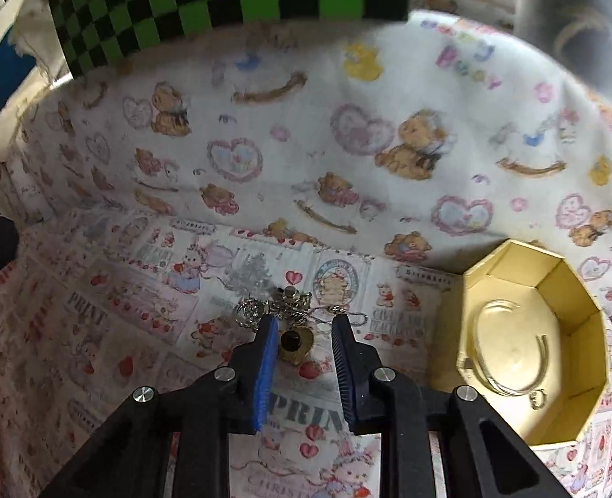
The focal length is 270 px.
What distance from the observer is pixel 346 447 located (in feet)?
0.353

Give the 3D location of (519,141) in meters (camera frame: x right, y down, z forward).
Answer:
(0.096, -0.048, 0.088)

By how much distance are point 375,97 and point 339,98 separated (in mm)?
16

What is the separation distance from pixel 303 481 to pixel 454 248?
0.512ft

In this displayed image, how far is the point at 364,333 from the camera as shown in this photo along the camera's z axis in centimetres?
14.7

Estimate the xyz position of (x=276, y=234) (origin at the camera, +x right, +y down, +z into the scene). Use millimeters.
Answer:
(-20, -10, 191)

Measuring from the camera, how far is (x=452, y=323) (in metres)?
0.118

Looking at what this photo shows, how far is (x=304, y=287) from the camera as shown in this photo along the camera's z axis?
0.550ft

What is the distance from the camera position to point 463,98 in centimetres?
8.5

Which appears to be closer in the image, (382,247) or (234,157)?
(234,157)

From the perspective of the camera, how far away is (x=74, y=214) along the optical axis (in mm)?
233

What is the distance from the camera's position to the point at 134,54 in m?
0.097

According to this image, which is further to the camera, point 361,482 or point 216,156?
point 216,156

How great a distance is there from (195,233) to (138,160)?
7.2 cm

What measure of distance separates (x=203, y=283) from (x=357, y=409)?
0.133m

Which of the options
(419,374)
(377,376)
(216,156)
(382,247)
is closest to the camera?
(377,376)

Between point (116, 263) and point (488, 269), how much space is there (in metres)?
0.274

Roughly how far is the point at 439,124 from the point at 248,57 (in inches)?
3.44

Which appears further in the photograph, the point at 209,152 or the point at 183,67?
the point at 209,152

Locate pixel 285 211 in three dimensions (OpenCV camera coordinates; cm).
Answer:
(-1.3, -2.4, 17.3)

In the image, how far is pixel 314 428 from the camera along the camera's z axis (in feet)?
0.379

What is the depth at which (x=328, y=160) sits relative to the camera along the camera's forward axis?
0.435ft

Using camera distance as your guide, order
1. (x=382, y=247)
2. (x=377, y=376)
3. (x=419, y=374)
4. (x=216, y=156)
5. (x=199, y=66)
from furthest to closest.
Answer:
(x=382, y=247) > (x=216, y=156) > (x=419, y=374) > (x=199, y=66) > (x=377, y=376)
